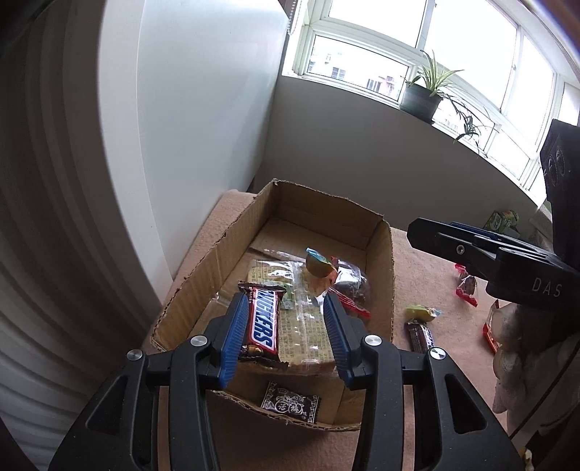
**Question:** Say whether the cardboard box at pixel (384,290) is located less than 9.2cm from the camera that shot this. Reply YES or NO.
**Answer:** NO

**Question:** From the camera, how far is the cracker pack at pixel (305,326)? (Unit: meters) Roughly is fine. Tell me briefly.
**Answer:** The cracker pack at pixel (305,326) has a depth from the camera of 0.17m.

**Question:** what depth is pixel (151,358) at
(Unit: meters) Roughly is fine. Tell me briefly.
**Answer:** From the viewpoint of this photo, pixel (151,358) is 0.07m away.

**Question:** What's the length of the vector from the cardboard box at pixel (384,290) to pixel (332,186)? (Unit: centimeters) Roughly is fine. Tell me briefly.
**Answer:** The actual distance between the cardboard box at pixel (384,290) and pixel (332,186) is close to 65cm.

